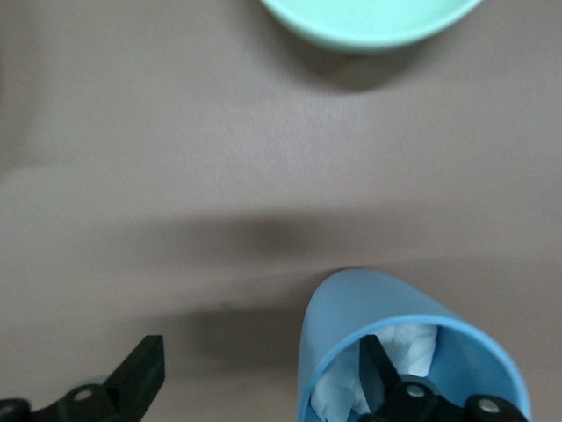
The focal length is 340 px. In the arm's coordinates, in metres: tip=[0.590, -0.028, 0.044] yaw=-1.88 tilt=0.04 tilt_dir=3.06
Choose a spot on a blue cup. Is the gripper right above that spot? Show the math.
Blue cup: at (357, 302)
Spot straight below the gripper: (266, 302)
Offset right in the image ≈ 0.045 m
Offset up in the image ≈ 0.022 m
Image right, in the arm's axes = (cos(yaw), sin(yaw)) = (cos(-1.88), sin(-1.88)) = (-0.304, -0.953)
Image up, in the arm's axes = (-sin(yaw), cos(yaw)) = (0.953, -0.304)
Move = offset right × image right + offset up × image up = 0.045 × (-0.304, -0.953) + 0.022 × (0.953, -0.304) = (0.007, -0.050) m
Goal = tip + move = (0.590, -0.028) + (0.007, -0.050) = (0.597, -0.078) m
Distance to move = √(0.007² + (-0.050)²) = 0.050 m
Lined up (within 0.02 m)? 0.050 ≥ 0.02, so no
